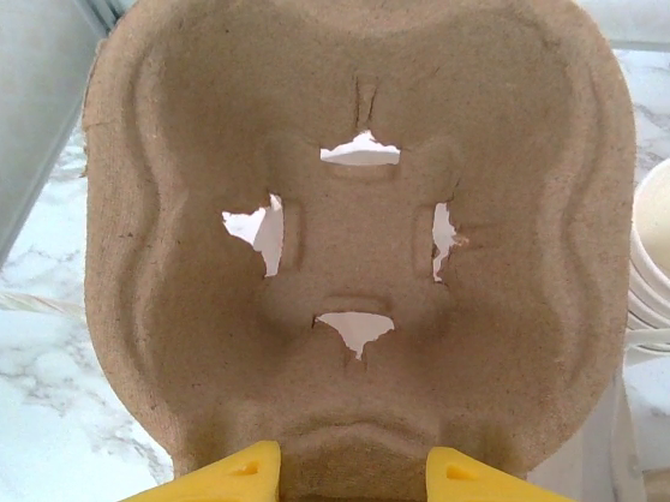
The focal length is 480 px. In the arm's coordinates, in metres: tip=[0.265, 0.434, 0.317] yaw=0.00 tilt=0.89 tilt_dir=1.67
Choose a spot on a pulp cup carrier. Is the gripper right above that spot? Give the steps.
Pulp cup carrier: pixel (357, 240)
Going straight down, the gripper lands at: (352, 471)
Error right in the image ≈ -0.001 m
Error up in the image ≈ 0.061 m
Image right, in the arm's axes = (cos(yaw), sin(yaw)) = (cos(0.00), sin(0.00)) = (1.000, 0.000)
Image up, in the arm's axes = (-sin(yaw), cos(yaw)) = (0.000, 1.000)
Move = error right · image right + error up · image up = -0.001 · (1.000, 0.000) + 0.061 · (0.000, 1.000) = (-0.001, 0.061) m
Goal = tip + move = (0.265, 0.434) + (-0.001, 0.061) = (0.264, 0.495) m
Distance to move = √((-0.001)² + 0.061²) = 0.061 m
Lined up (within 0.02 m)? 0.061 ≥ 0.02, so no
